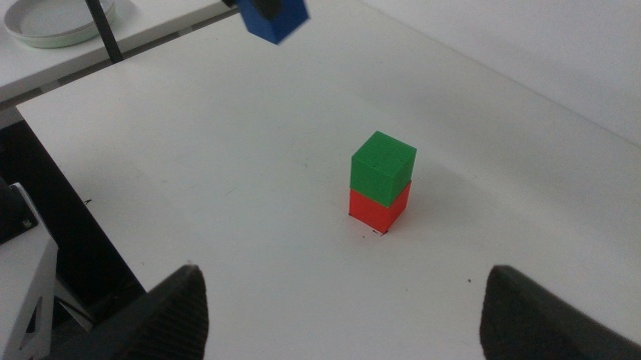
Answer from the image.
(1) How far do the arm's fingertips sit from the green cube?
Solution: 35.3 centimetres.
